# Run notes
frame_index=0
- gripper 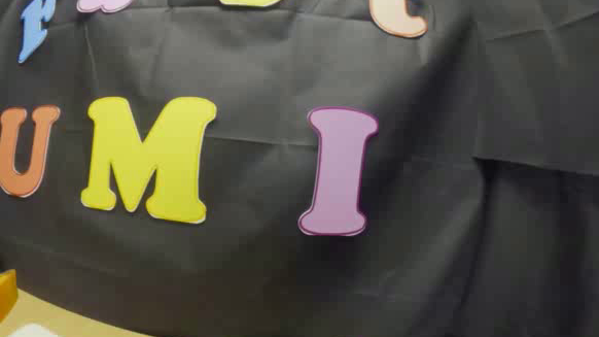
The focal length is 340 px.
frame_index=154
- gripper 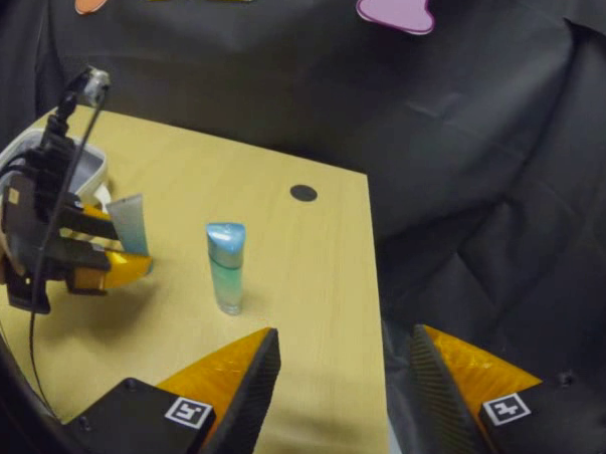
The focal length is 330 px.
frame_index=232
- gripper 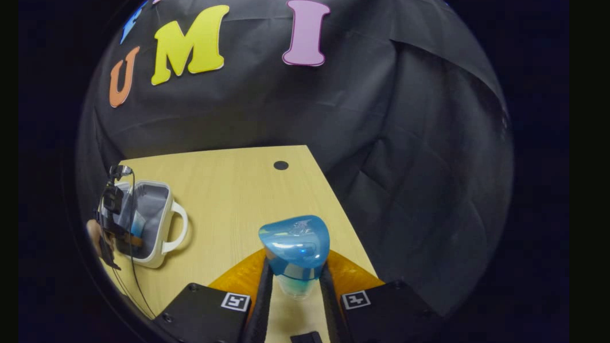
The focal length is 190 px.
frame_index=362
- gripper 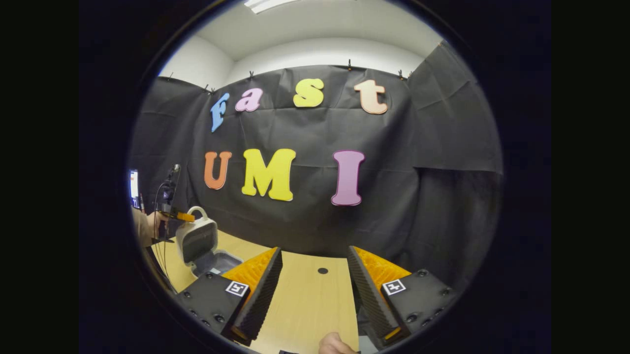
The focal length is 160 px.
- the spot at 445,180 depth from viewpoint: 59.9 centimeters
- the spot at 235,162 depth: 90.0 centimeters
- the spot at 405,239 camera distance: 75.2 centimeters
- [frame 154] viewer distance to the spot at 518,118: 56.4 centimeters
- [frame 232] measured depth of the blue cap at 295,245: 9.1 centimeters
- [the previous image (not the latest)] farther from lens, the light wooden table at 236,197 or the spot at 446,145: the spot at 446,145
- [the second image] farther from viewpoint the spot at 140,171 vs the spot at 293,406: the spot at 140,171
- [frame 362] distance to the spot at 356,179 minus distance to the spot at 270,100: -13.5 centimeters
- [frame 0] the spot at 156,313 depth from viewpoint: 66.9 centimeters
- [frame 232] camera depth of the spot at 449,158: 58.3 centimeters
